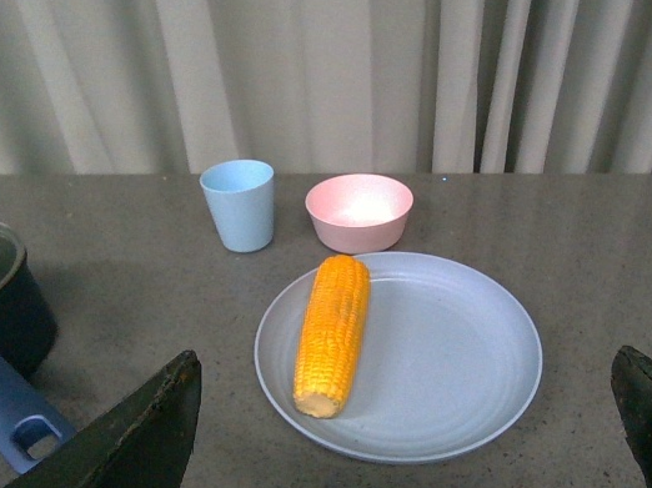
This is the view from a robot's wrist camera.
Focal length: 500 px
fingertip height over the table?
232 millimeters

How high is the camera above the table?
306 millimeters

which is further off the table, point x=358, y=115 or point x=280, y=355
point x=358, y=115

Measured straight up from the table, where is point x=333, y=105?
103 millimeters

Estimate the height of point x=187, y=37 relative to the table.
193 millimeters

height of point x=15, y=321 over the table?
49 millimeters

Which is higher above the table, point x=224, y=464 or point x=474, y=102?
point x=474, y=102

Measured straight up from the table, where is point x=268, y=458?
0 millimeters

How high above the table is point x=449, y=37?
190 millimeters

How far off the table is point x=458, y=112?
98 millimeters

